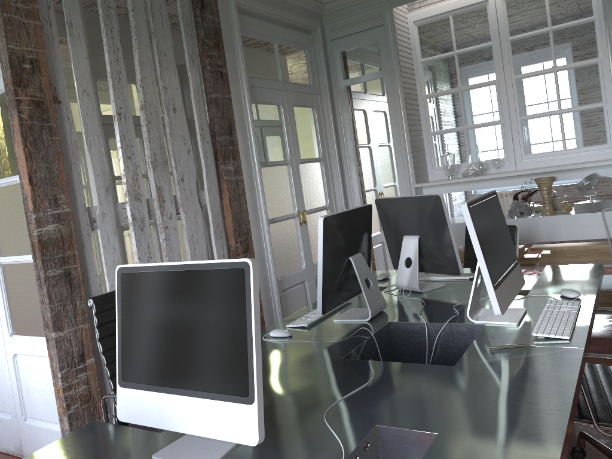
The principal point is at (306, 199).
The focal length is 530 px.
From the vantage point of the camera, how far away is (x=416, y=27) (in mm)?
4596

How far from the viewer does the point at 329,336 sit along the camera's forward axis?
2144mm

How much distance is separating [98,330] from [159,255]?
109 inches

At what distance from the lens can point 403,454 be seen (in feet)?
4.32

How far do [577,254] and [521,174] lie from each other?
28.4 inches

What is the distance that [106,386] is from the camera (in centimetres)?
254

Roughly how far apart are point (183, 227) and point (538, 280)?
6.32 ft

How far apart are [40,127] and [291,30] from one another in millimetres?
2468

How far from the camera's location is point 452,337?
2.10m

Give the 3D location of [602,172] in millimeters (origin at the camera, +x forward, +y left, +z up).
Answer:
(3837, -2148, 199)

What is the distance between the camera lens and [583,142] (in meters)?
4.03

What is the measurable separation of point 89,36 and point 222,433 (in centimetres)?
395

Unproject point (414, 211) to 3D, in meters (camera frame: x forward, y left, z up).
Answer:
(2.68, -0.55, -0.06)

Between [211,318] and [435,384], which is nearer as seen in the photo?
[211,318]

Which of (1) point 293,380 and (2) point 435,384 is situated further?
(1) point 293,380

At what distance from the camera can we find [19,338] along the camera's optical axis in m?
2.97

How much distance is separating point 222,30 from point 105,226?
5.16ft

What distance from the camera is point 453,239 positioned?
2.56 meters

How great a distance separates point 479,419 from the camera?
4.27 feet

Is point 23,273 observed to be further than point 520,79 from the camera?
No

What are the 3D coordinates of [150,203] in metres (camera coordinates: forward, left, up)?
(2.90, 0.85, -0.02)

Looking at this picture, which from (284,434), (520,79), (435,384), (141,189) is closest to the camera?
(284,434)

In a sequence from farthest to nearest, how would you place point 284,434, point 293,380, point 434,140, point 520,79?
point 434,140 → point 520,79 → point 293,380 → point 284,434
